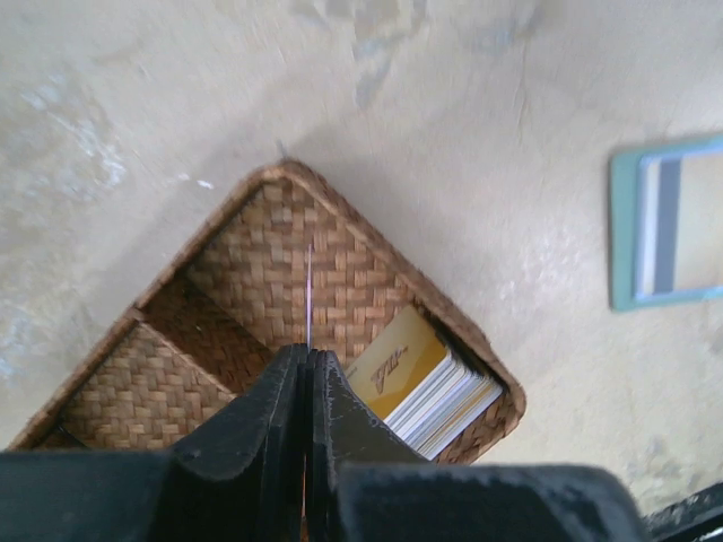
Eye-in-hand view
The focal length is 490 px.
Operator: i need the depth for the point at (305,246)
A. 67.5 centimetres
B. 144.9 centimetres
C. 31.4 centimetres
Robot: C.
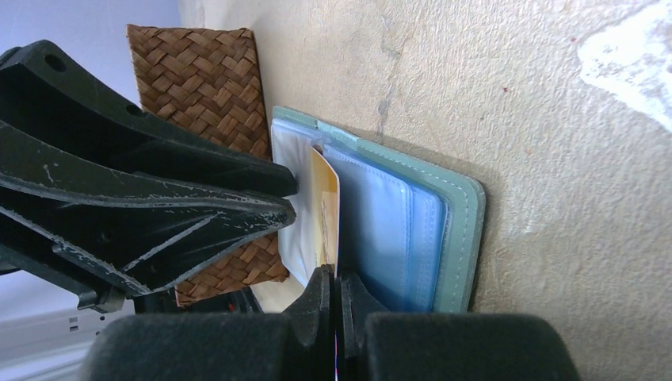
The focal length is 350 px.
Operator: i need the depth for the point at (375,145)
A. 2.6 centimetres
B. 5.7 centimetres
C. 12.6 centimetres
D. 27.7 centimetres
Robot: C.
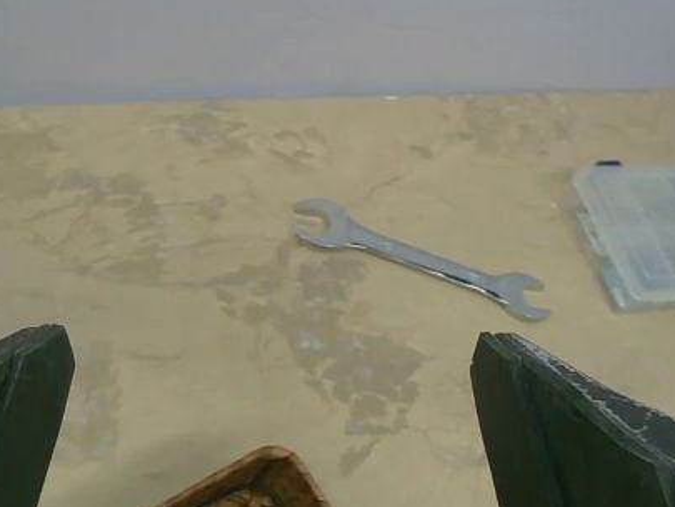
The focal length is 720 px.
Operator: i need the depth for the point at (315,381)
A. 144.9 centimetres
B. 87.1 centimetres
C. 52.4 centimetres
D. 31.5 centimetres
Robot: C.
